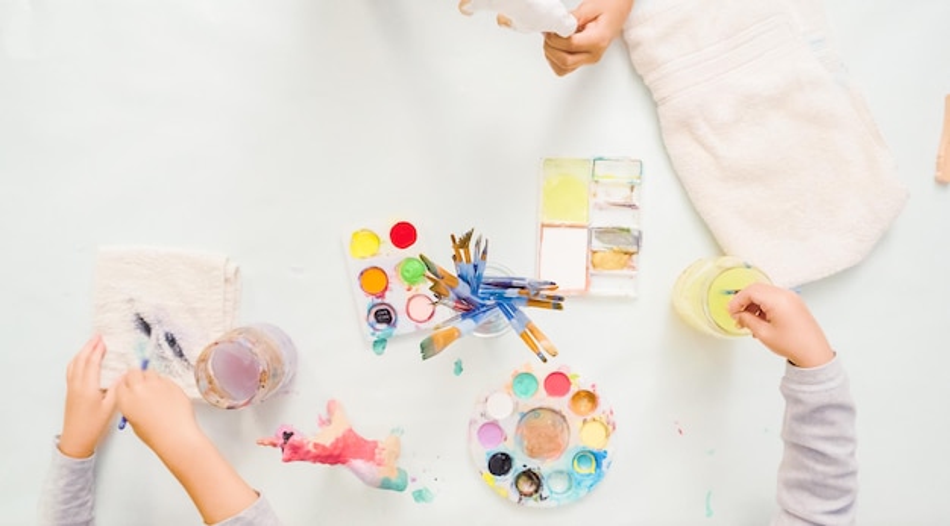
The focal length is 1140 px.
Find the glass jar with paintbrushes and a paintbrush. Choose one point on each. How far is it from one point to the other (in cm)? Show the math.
Glass jar with paintbrushes: at (484, 299), depth ≈ 122.2 cm
Paintbrush: at (452, 332), depth ≈ 118.2 cm
Gap across the image ≈ 4.7 cm
Depth gap = 122.2 − 118.2 = 4.0 cm
Total distance = √(gap across the image² + depth gap²) = √(4.7² + 4.0²) = 6.2 cm
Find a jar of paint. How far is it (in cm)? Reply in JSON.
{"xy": [714, 293], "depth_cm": 129.5}
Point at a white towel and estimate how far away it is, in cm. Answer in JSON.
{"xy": [161, 308], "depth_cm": 135.3}
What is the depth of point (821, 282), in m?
1.350
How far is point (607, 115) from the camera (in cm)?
135.3
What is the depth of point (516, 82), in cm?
135.4
